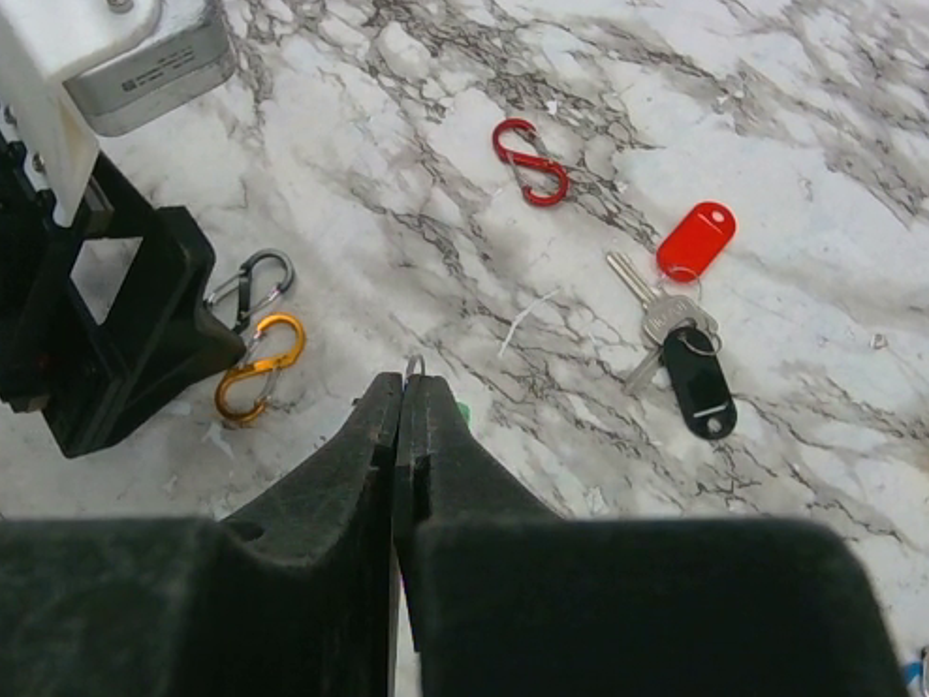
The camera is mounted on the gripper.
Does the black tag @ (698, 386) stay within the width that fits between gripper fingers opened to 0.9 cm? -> No
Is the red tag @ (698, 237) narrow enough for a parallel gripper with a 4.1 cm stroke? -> Yes
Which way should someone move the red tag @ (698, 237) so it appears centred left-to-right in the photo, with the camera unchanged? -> left
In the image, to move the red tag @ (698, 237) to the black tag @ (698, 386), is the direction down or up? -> down
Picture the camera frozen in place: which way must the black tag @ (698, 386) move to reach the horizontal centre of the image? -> left
